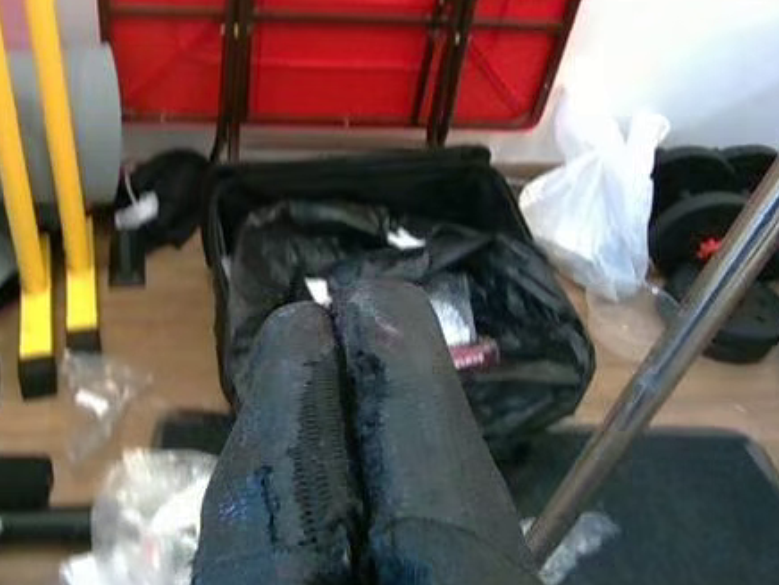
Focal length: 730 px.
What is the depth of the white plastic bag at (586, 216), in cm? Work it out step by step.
Physical span ≈ 31.0 cm
Edge pixels: (573, 277), (610, 117)
Apparent span = √((610 − 573)² + (277 − 117)²) = 164 px
Distance from the camera = focal length × physical span / apparent span = 730 × 31.0 / 164 = 138.0 cm
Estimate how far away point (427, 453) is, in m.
0.07
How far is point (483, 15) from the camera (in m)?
1.28
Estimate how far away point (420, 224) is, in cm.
116.5
